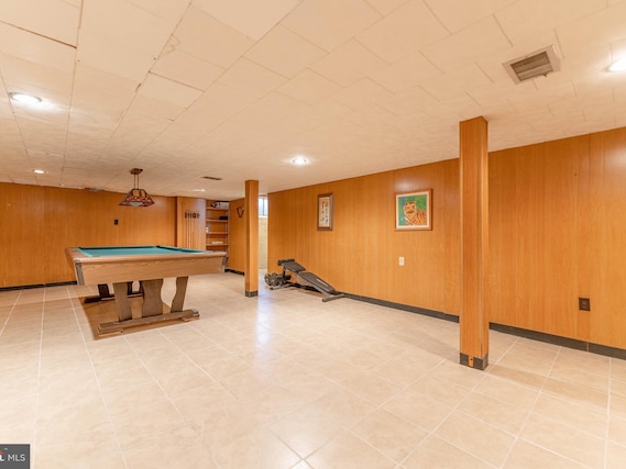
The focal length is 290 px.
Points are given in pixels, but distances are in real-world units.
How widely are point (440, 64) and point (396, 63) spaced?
1.05ft

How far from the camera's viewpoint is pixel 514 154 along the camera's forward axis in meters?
4.00

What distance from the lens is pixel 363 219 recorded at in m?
5.88

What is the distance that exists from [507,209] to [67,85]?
5.06 meters

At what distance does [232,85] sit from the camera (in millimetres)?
2339

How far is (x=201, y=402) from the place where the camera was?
2.30 metres

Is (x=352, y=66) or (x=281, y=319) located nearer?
(x=352, y=66)

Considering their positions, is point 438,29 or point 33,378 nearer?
point 438,29

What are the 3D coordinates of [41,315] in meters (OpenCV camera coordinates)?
(-4.44, 1.33, 4.60)

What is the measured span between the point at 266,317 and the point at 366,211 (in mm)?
2826

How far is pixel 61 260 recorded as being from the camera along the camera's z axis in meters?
7.39

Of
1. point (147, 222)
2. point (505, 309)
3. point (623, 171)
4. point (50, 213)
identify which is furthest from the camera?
point (147, 222)

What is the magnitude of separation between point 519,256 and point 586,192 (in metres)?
1.02

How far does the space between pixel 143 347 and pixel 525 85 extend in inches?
183

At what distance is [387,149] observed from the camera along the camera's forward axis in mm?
4174

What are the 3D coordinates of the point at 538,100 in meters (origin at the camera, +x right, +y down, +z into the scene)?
(2.01, -1.20, 2.64)

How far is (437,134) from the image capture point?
352cm

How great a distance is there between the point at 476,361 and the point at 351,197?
3881mm

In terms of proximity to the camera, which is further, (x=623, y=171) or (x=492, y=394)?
(x=623, y=171)

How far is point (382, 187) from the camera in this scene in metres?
5.57

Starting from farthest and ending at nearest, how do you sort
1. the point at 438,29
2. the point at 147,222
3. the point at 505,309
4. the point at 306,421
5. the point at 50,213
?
the point at 147,222, the point at 50,213, the point at 505,309, the point at 306,421, the point at 438,29

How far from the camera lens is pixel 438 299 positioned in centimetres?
475

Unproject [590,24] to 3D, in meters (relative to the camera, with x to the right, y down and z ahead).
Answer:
(1.58, -1.20, 1.69)
